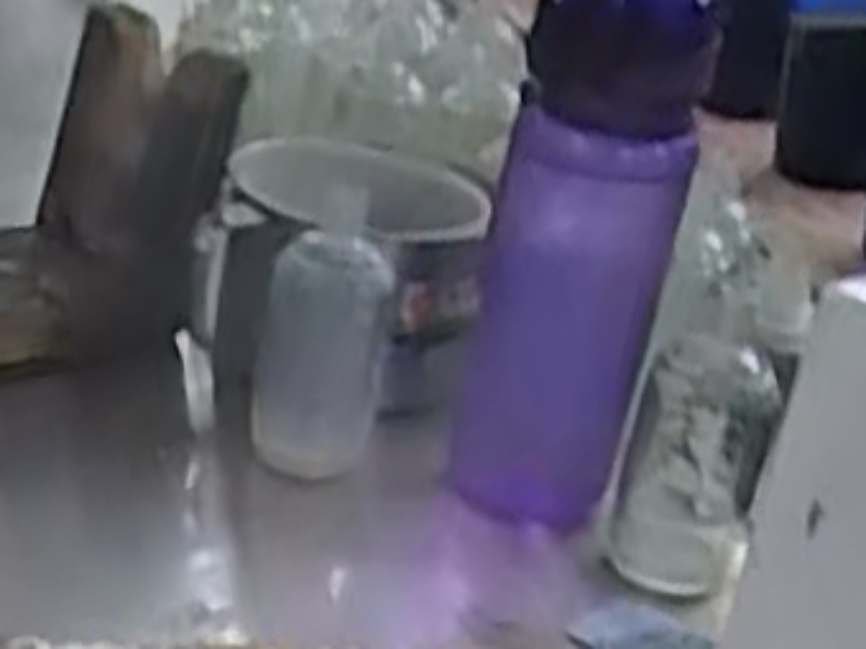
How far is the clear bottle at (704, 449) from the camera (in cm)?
73.9
